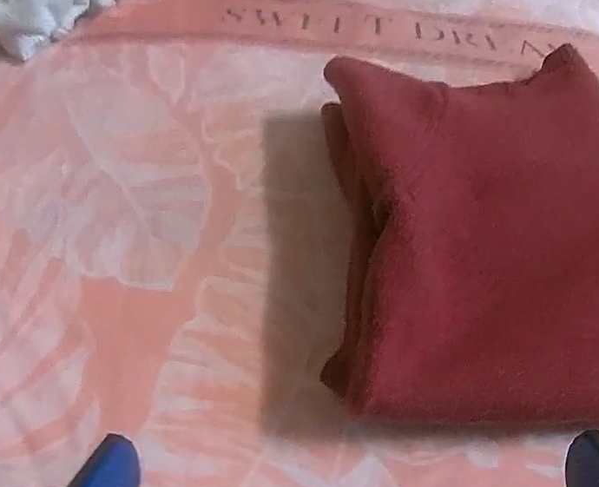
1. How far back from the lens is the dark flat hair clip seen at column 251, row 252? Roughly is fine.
Dark flat hair clip not visible.
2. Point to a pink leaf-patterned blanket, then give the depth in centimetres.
column 4, row 258, 34 cm
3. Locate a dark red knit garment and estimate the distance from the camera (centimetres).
column 514, row 248, 28 cm
